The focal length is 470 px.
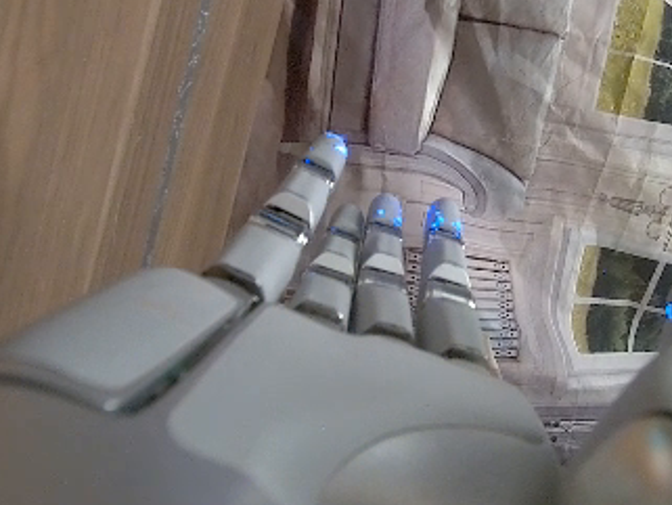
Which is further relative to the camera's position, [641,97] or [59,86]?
[641,97]

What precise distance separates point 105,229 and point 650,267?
690 mm

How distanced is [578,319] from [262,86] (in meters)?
0.558

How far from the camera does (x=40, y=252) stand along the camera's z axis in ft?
0.936

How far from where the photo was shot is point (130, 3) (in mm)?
291

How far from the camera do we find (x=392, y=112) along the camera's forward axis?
597mm

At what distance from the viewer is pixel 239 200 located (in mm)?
664

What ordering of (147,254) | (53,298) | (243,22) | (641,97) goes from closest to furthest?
(53,298) < (147,254) < (243,22) < (641,97)

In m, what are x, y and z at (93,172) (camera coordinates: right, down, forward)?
(-0.137, -0.044, 0.310)

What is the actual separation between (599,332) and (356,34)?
0.550 meters

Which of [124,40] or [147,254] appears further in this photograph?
[147,254]

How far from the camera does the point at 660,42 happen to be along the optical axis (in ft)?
1.776

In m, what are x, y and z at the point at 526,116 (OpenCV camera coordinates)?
(0.265, -0.175, 0.604)

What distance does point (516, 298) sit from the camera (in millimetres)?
649

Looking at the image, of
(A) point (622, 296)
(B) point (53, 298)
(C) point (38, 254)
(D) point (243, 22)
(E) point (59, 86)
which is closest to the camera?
(E) point (59, 86)

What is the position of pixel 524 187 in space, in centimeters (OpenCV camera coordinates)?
(27.3, -8.7, 63.5)

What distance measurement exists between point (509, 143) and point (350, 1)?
0.900 feet

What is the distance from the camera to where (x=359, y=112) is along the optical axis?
1.953ft

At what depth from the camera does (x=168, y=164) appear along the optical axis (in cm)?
41.6

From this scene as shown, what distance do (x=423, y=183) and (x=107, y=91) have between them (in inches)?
15.50

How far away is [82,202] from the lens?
30.9cm

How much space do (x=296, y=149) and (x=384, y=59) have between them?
15.8cm

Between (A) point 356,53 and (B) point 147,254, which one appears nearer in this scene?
(B) point 147,254
